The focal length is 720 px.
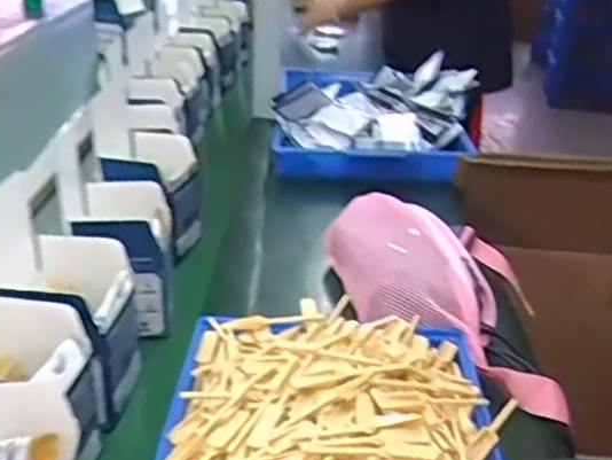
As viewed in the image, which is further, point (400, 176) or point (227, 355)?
point (400, 176)

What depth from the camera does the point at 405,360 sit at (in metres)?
0.57

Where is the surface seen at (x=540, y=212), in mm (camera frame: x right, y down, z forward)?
(343, -25, 1045)

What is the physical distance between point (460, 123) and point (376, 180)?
0.543ft

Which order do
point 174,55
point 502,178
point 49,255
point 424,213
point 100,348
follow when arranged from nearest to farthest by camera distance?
1. point 100,348
2. point 49,255
3. point 424,213
4. point 502,178
5. point 174,55

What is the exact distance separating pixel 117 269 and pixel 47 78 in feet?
4.16

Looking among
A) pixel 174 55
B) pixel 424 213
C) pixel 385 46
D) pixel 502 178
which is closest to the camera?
pixel 424 213

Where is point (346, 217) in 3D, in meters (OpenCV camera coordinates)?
(0.046, -0.014, 0.819)

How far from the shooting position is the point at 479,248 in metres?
0.83

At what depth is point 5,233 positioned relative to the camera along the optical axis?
1.961 ft

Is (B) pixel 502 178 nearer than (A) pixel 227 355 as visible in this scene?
No

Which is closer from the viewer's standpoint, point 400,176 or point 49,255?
point 49,255

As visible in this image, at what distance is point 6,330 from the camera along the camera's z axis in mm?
528

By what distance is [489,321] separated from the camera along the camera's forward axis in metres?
0.67

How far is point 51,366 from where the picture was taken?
1.618 feet

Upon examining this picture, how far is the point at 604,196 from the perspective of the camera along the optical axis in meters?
0.99

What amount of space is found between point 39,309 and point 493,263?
1.688 ft

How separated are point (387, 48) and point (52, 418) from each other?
1550 millimetres

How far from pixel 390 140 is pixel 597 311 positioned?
0.42 meters

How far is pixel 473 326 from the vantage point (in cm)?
63.1

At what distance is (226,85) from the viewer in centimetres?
138.0

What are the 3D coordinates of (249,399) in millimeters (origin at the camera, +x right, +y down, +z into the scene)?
(-40, 121, 523)

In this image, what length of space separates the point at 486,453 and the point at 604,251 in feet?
2.28
